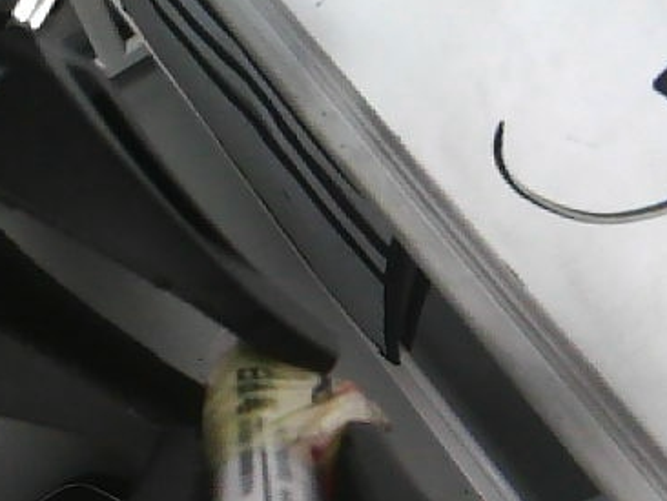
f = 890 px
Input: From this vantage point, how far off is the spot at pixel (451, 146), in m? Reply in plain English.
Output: The camera sees the spot at pixel (451, 146) at a depth of 0.254 m.
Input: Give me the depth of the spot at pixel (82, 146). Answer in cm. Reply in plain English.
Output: The spot at pixel (82, 146) sits 13.0 cm from the camera.
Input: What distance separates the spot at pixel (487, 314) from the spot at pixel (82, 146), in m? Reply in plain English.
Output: A string stretched from the spot at pixel (487, 314) to the spot at pixel (82, 146) would measure 0.148 m.
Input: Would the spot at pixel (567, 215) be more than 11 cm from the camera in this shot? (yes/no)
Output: yes
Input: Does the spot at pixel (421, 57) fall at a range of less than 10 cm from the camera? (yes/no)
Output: no
